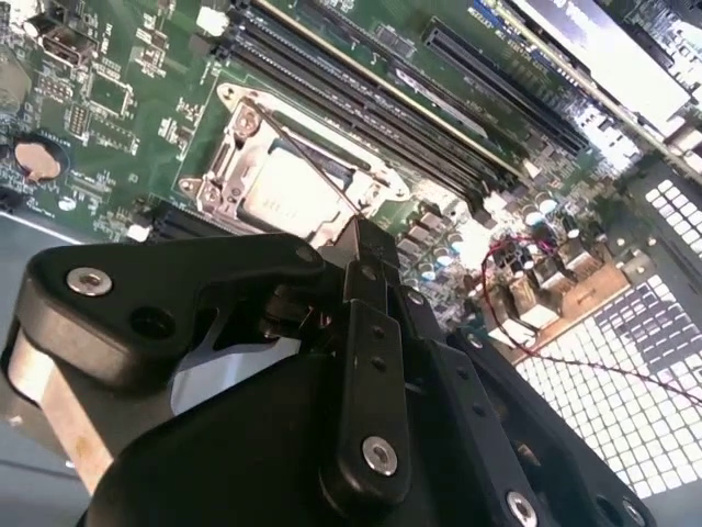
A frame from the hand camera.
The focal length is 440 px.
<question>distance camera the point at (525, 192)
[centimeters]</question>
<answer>The point at (525, 192) sits 20 centimeters from the camera.</answer>
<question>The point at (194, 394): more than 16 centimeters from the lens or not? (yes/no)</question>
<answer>Yes.</answer>
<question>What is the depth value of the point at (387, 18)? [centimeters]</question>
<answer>Looking through the camera, the point at (387, 18) is about 17 centimeters away.</answer>
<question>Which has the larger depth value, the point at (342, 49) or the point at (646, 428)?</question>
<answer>Of the point at (342, 49) and the point at (646, 428), the camera is farther from the point at (646, 428).</answer>
